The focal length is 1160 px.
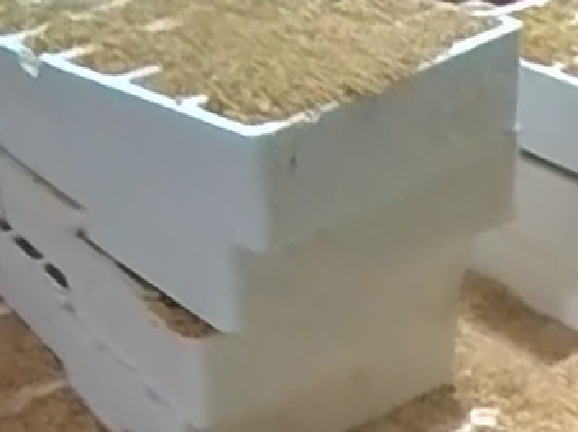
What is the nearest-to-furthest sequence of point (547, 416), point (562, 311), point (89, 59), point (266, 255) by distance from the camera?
point (266, 255) → point (89, 59) → point (547, 416) → point (562, 311)

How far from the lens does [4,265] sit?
1025 mm

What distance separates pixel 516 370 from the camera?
0.896 m

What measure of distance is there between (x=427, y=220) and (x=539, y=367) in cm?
25.1

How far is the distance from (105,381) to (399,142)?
0.322 meters

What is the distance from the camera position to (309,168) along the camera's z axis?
619mm

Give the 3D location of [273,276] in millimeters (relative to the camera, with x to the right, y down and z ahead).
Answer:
(-9, 34, 657)

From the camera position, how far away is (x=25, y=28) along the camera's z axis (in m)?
0.780

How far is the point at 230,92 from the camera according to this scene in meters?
0.639

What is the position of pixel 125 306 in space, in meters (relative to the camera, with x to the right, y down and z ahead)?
(-0.114, 0.063, 0.824)

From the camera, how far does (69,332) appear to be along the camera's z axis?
0.918 m

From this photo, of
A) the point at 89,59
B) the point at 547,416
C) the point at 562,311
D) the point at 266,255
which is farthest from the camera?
the point at 562,311

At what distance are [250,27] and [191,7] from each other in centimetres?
7.7

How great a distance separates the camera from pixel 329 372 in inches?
29.98

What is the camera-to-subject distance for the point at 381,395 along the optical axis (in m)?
0.831

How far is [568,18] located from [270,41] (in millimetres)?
377

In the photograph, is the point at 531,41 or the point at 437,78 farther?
the point at 531,41

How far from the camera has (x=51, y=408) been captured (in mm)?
895

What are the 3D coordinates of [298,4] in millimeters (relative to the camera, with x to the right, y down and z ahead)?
(6, -143, 789)

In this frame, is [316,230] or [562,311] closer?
[316,230]

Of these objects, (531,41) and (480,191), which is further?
(531,41)

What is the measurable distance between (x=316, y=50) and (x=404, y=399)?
307mm
